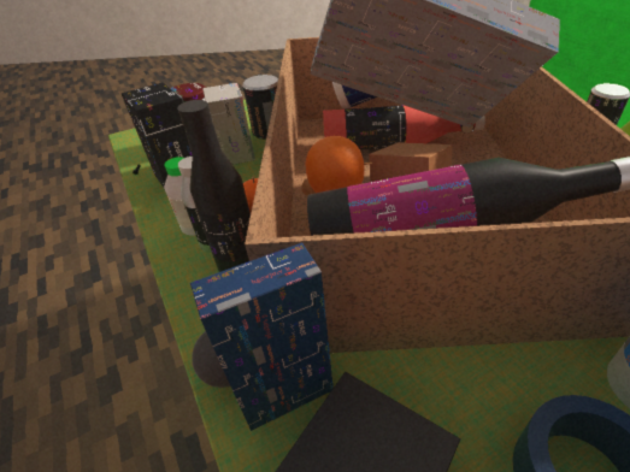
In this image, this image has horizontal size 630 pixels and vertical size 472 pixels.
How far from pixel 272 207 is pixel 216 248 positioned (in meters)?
0.100

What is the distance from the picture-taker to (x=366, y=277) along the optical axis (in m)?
0.355

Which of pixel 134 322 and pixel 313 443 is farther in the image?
pixel 134 322

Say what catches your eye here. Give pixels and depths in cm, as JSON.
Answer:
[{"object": "box", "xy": [428, 37], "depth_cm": 50.3}, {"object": "bottle", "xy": [216, 188], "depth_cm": 43.6}]

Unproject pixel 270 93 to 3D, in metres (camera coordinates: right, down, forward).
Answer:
(-0.086, -0.277, 0.769)

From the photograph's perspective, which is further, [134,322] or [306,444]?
[134,322]

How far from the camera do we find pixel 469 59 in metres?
0.522

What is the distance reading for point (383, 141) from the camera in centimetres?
72.5

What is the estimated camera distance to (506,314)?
0.392m

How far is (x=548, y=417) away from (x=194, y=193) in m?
0.405

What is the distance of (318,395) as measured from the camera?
15.59 inches

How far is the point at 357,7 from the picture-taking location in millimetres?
484

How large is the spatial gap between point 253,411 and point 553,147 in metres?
0.526

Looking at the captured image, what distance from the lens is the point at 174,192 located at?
22.12 inches

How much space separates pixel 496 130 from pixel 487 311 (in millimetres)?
481

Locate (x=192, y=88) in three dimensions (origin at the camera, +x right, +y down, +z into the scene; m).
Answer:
(-0.238, -0.287, 0.778)

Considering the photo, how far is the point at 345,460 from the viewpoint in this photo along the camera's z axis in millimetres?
313
